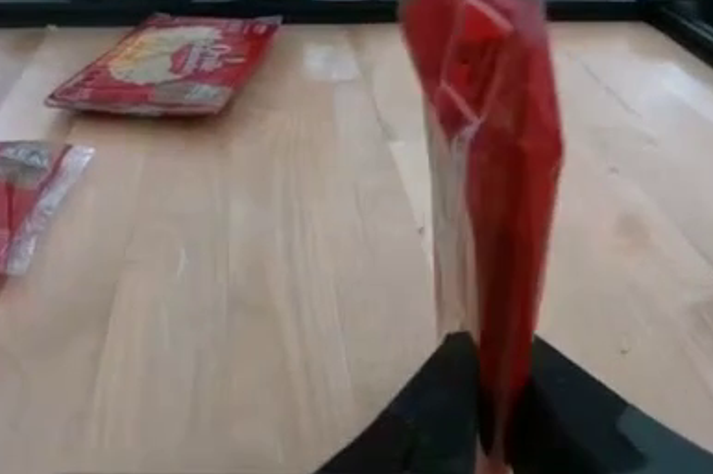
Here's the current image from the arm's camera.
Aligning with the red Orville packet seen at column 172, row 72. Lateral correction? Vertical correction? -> Jog 17.4 cm to the left and 2.9 cm up.
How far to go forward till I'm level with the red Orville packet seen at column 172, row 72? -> 30.7 cm forward.
